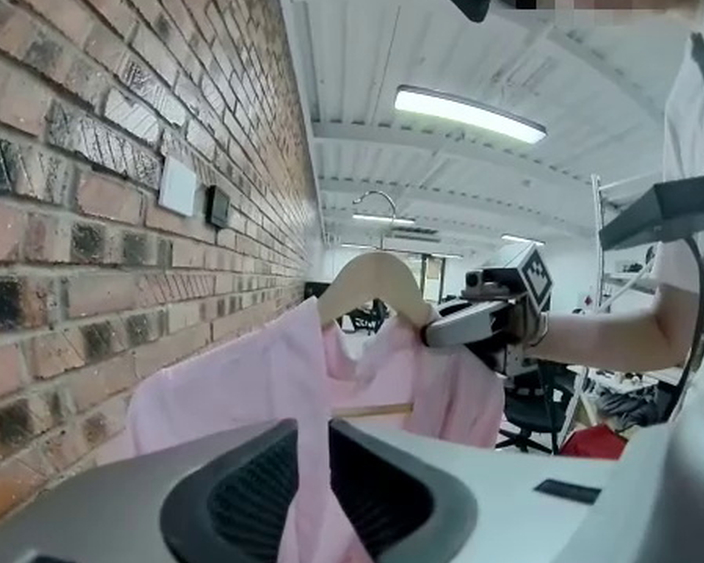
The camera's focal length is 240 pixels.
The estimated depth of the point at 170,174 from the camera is 319 millimeters.
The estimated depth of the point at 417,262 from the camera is 5075 millimeters.
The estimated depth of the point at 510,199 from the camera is 3863 millimeters.
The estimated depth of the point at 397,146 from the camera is 2425 millimeters.
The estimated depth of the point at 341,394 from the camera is 214 millimeters.
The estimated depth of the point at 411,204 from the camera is 4206 millimeters.
